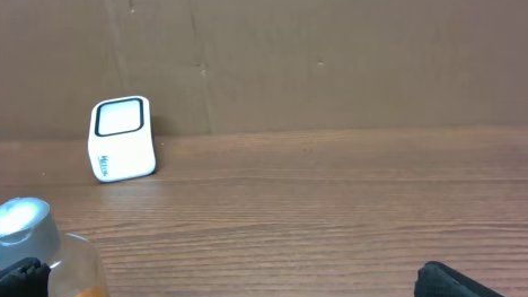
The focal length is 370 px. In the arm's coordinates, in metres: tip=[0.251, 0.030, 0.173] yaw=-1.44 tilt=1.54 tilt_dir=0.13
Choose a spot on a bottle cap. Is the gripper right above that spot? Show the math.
Bottle cap: at (17, 229)
Spot straight below the gripper: below the picture
Error right in the picture: about -0.116 m
Error up in the picture: about 0.074 m
Picture right, in the arm's axes = (cos(yaw), sin(yaw)) = (cos(-1.44), sin(-1.44)) = (0.130, -0.991)
Picture up, in the arm's axes = (-sin(yaw), cos(yaw)) = (0.991, 0.130)
Move = error right * picture right + error up * picture up = -0.116 * (0.130, -0.991) + 0.074 * (0.991, 0.130) = (0.058, 0.125) m
Goal = tip + move = (0.251, 0.030) + (0.058, 0.125) = (0.309, 0.155) m
Distance to move = sqrt(0.058^2 + 0.125^2) = 0.138 m
Lined up (within 0.02 m)? 0.138 >= 0.02, so no
